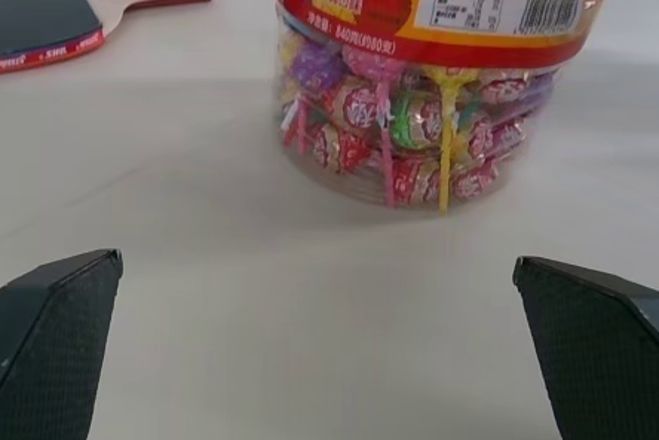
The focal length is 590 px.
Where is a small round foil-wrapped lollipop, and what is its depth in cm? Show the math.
Position in the image: (342, 152)
Edge pixels: (313, 139), (365, 162)
Apparent size = √((365 − 313)² + (162 − 139)²) = 57 px
Physical size ≈ 2.6 cm
Distance from the camera = focal length × physical size / apparent size = 590 × 2.6 / 57 = 26.9 cm
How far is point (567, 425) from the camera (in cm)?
8.4
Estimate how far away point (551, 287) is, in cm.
9.1
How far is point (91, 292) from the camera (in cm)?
8.7
